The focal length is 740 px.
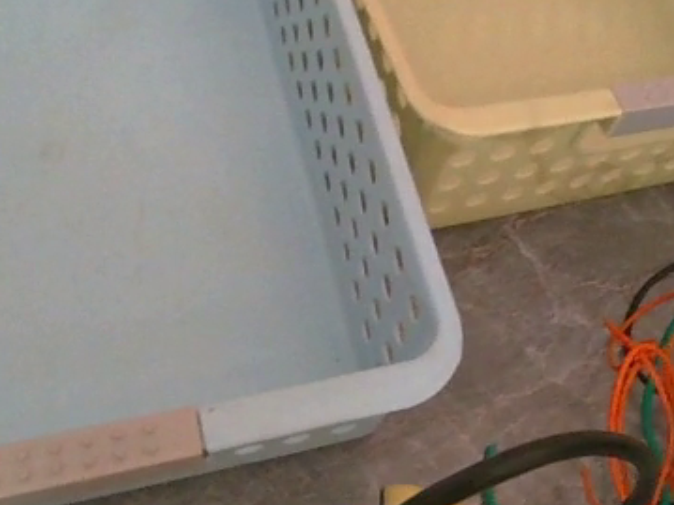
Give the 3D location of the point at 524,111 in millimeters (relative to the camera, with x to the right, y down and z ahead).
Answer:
(55, -42, 217)

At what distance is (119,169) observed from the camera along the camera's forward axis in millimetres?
287

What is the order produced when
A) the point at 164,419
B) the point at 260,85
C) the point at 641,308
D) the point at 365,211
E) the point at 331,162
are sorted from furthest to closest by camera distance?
1. the point at 260,85
2. the point at 641,308
3. the point at 331,162
4. the point at 365,211
5. the point at 164,419

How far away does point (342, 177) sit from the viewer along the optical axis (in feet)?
0.811

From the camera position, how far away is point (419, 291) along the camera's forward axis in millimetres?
188

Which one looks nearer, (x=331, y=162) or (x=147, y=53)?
(x=331, y=162)

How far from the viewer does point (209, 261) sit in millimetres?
271

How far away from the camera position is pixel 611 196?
0.308 meters

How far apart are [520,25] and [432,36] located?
4.5 centimetres

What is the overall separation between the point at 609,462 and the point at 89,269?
194mm

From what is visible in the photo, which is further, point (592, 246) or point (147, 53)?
point (147, 53)

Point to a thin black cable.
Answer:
(556,449)

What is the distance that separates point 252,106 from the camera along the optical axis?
308 mm

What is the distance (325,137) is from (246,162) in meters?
0.047

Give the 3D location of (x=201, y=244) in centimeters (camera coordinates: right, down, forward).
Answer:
(-5.0, -0.3, 27.4)

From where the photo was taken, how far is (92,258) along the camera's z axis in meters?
0.267

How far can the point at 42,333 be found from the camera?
0.251 m

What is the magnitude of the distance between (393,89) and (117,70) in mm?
138
